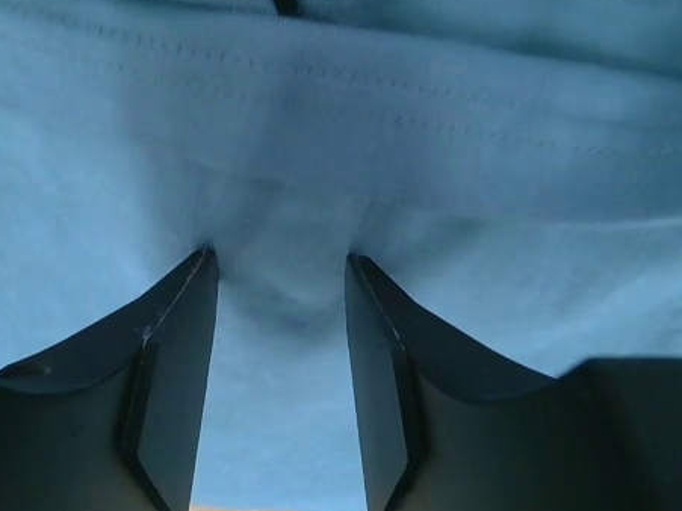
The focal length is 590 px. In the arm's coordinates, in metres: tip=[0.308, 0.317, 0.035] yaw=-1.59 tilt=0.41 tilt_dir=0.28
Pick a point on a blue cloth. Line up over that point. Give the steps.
Blue cloth: at (508, 103)
Spot straight below the gripper: (277, 264)
Offset right in the image ≈ 0.049 m
Offset up in the image ≈ 0.045 m
Image right, in the arm's axes = (cos(yaw), sin(yaw)) = (cos(-1.59), sin(-1.59)) = (-0.019, -1.000)
Image up, in the arm's axes = (-sin(yaw), cos(yaw)) = (1.000, -0.019)
Move = offset right × image right + offset up × image up = 0.049 × (-0.019, -1.000) + 0.045 × (1.000, -0.019) = (0.044, -0.050) m
New position = tip + move = (0.308, 0.317) + (0.044, -0.050) = (0.352, 0.267) m
Distance to move = √(0.044² + (-0.050)²) = 0.067 m
Lined up already (within 0.02 m)? 0.067 ≥ 0.02, so no
